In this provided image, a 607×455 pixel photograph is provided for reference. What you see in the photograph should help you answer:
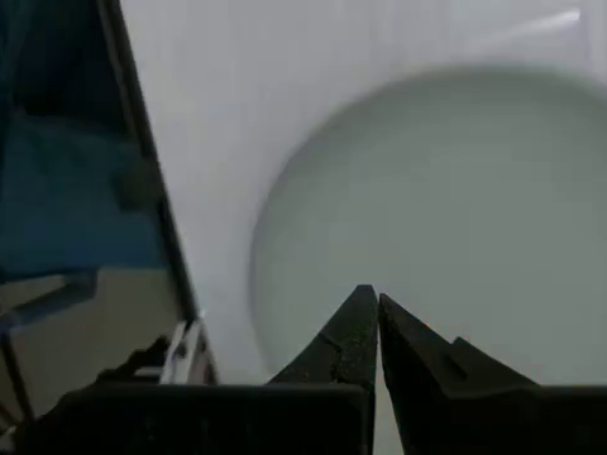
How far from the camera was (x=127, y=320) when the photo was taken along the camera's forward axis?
1.32m

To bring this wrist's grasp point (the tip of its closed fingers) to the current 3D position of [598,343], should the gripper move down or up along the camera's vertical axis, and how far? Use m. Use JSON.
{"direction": "down", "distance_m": 0.032}

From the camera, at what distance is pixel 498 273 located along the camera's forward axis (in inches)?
7.20

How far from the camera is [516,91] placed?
166mm

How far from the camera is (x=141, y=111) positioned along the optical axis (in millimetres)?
239

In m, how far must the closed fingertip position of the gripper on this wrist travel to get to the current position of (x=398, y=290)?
0.10

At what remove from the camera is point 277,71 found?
0.20 meters

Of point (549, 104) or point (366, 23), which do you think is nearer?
point (549, 104)

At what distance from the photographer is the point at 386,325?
86mm

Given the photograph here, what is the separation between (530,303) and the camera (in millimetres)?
180

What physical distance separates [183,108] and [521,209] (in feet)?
0.58

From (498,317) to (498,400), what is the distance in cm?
16.4

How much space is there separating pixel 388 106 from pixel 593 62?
3.24 inches

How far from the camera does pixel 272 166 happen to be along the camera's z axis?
0.707ft

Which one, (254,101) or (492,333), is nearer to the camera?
(492,333)

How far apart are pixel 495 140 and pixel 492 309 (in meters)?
0.08

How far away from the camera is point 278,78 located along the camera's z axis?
0.20 meters

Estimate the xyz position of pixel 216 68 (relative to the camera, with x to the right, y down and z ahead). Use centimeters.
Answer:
(-4.4, -8.2, 21.6)

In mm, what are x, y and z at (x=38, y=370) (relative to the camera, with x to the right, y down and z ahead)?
(-967, 526, 1562)

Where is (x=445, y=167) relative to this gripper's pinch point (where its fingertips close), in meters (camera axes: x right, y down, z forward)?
(0.046, -0.046, 0.075)

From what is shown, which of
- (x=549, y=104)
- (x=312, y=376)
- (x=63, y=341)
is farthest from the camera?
(x=63, y=341)

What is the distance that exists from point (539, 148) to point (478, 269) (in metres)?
0.06

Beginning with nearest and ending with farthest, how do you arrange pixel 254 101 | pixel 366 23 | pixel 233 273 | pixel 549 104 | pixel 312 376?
pixel 312 376
pixel 549 104
pixel 366 23
pixel 254 101
pixel 233 273

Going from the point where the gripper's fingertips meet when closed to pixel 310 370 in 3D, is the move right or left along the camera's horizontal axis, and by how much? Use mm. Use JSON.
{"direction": "left", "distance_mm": 17}

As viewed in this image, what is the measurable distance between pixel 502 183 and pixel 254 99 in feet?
0.41

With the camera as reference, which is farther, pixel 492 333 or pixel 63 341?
pixel 63 341

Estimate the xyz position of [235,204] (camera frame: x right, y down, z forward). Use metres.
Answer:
(-0.036, -0.013, 0.228)
